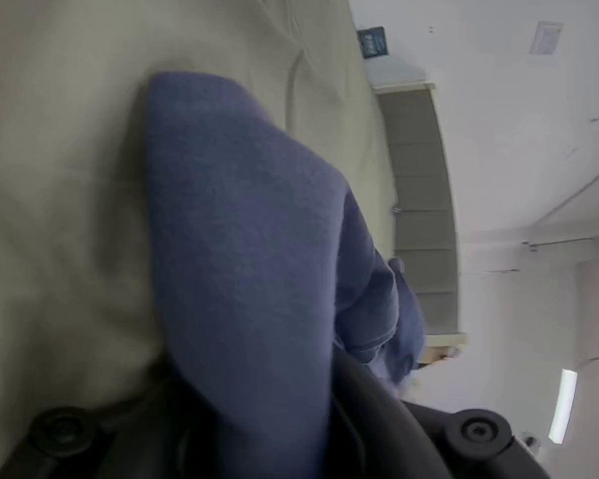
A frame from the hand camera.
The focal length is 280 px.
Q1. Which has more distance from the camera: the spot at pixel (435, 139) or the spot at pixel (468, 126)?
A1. the spot at pixel (468, 126)

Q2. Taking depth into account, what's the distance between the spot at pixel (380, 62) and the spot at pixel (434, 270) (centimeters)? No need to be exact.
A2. 98 centimeters

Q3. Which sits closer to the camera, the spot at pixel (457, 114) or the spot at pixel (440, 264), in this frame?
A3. the spot at pixel (440, 264)

